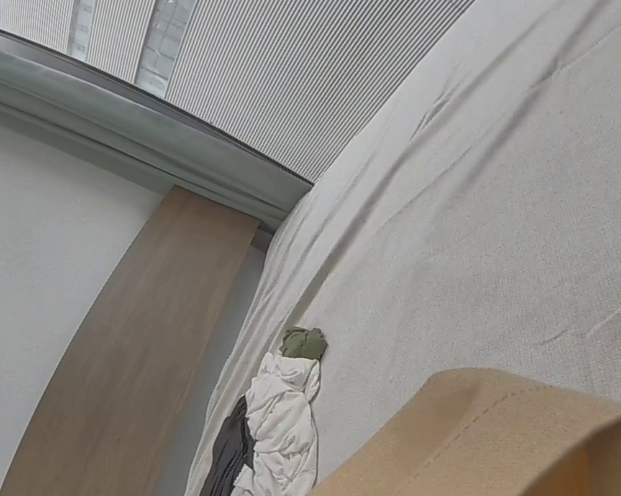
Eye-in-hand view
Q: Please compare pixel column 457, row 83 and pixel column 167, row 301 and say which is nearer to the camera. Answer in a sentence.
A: Checking pixel column 457, row 83 against pixel column 167, row 301, the one with less depth is pixel column 457, row 83.
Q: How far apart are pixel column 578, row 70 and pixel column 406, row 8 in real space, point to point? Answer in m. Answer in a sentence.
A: The direct distance between pixel column 578, row 70 and pixel column 406, row 8 works out to 0.915 m.
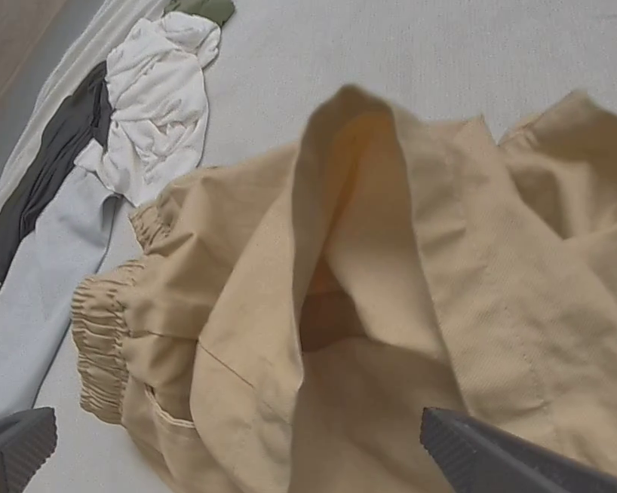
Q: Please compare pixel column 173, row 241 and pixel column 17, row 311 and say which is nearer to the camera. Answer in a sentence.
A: Checking pixel column 173, row 241 against pixel column 17, row 311, the one with less depth is pixel column 173, row 241.
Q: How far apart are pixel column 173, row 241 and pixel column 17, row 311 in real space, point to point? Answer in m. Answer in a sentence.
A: The direct distance between pixel column 173, row 241 and pixel column 17, row 311 works out to 0.345 m.
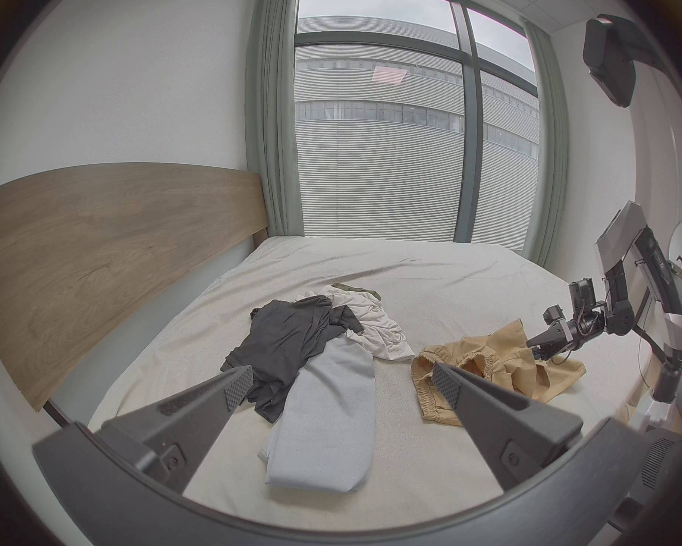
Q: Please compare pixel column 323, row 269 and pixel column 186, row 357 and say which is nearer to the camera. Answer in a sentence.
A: Checking pixel column 323, row 269 against pixel column 186, row 357, the one with less depth is pixel column 186, row 357.
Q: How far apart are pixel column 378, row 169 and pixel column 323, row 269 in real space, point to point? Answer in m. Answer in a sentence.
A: The direct distance between pixel column 378, row 169 and pixel column 323, row 269 works out to 1.015 m.
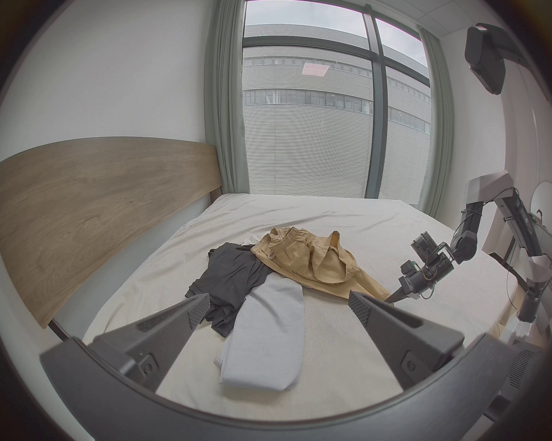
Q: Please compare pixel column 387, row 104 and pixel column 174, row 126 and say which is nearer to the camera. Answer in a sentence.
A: Checking pixel column 387, row 104 against pixel column 174, row 126, the one with less depth is pixel column 174, row 126.
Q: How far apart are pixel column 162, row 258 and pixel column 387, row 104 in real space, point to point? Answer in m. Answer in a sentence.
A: The direct distance between pixel column 162, row 258 and pixel column 387, row 104 works out to 2.133 m.
